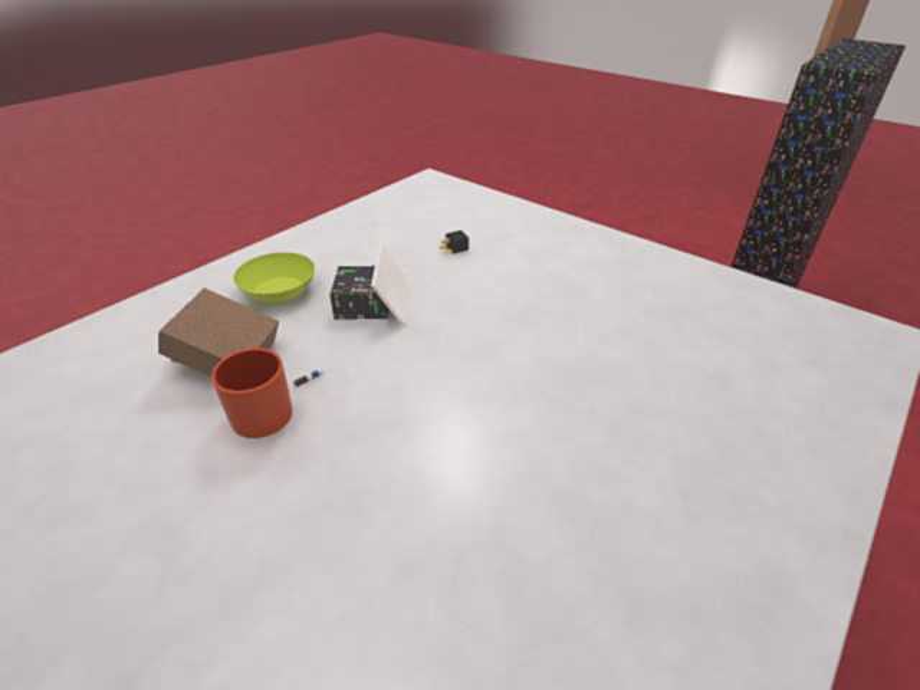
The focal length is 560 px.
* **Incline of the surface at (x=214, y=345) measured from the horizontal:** 22 deg
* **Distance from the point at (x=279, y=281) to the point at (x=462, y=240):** 34.7 centimetres
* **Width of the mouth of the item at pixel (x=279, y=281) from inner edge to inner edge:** 13.4 centimetres
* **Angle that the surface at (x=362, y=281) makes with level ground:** 0 deg
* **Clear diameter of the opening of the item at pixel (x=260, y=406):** 7.7 centimetres
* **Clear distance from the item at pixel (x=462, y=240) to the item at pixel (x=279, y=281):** 24.5 centimetres
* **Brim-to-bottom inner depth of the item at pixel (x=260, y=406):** 7.8 centimetres
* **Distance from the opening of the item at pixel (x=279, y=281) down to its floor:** 3.6 centimetres
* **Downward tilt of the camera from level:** 39 deg
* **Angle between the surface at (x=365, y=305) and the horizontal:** 90 deg
